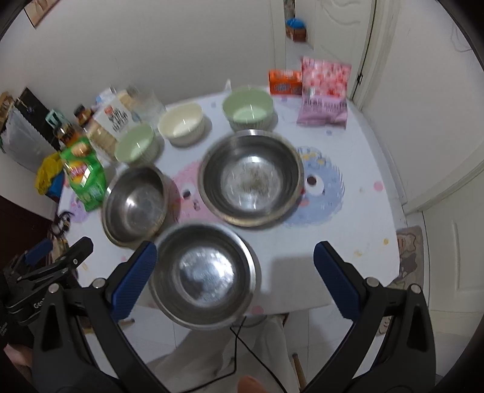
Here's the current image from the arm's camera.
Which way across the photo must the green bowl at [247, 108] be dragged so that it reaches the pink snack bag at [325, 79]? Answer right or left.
right

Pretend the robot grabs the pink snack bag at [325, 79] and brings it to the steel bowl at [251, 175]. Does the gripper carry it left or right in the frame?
left

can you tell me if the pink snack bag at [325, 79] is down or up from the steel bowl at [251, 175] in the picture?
up

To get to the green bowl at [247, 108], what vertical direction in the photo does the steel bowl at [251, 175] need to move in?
up

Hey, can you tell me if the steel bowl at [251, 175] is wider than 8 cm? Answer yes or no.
yes

